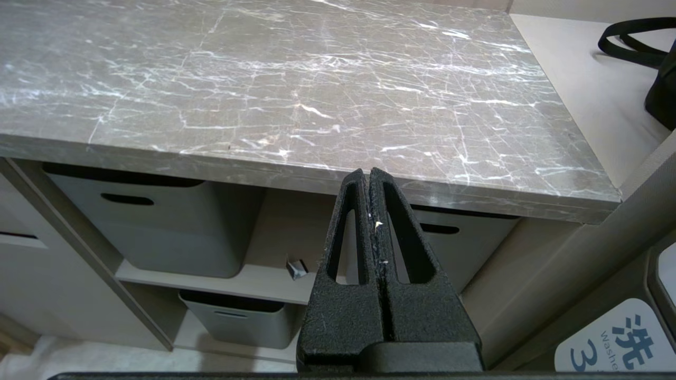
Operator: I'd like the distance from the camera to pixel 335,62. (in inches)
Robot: 19.2 inches
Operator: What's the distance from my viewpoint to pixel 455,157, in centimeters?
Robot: 35.9 centimeters
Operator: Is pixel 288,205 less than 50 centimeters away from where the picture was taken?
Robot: no
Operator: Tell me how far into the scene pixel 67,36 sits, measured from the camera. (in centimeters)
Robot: 50.2 centimeters
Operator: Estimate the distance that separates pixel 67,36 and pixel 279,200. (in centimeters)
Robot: 50.6 centimeters
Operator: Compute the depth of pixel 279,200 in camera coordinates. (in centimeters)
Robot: 86.1 centimeters
